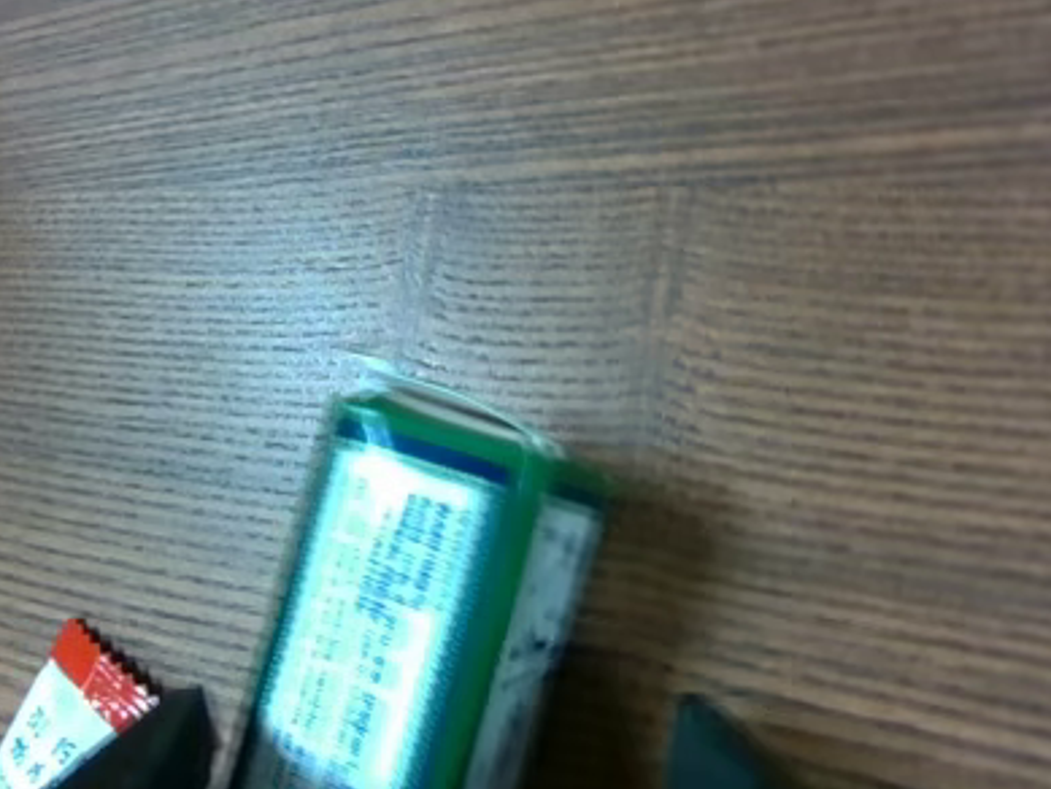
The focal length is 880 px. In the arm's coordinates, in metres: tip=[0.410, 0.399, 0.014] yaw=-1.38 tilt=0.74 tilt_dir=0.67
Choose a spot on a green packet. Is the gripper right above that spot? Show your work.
Green packet: at (449, 536)
Where the gripper would land: (435, 732)
Error right in the image ≈ 0.007 m
Error up in the image ≈ 0.020 m
Image right, in the arm's axes = (cos(yaw), sin(yaw)) = (cos(-1.38), sin(-1.38)) = (0.190, -0.982)
Image up, in the arm's axes = (-sin(yaw), cos(yaw)) = (0.982, 0.190)
Move = error right * image right + error up * image up = 0.007 * (0.190, -0.982) + 0.020 * (0.982, 0.190) = (0.021, -0.003) m
New position = tip + move = (0.410, 0.399) + (0.021, -0.003) = (0.431, 0.396) m
Distance to move = sqrt(0.021^2 + (-0.003)^2) = 0.021 m
Lined up (within 0.02 m)? 0.021 >= 0.02, so no
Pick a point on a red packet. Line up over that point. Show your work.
Red packet: at (87, 698)
Where the gripper would land: (435, 732)
Error right in the image ≈ -0.067 m
Error up in the image ≈ -0.001 m
Image right, in the arm's axes = (cos(yaw), sin(yaw)) = (cos(-1.38), sin(-1.38)) = (0.190, -0.982)
Image up, in the arm's axes = (-sin(yaw), cos(yaw)) = (0.982, 0.190)
Move = error right * image right + error up * image up = -0.067 * (0.190, -0.982) + (-0.001) * (0.982, 0.190) = (-0.014, 0.066) m
New position = tip + move = (0.410, 0.399) + (-0.014, 0.066) = (0.396, 0.465) m
Distance to move = sqrt((-0.014)^2 + 0.066^2) = 0.067 m
Lined up to begin with (within 0.02 m)? 0.067 >= 0.02, so no
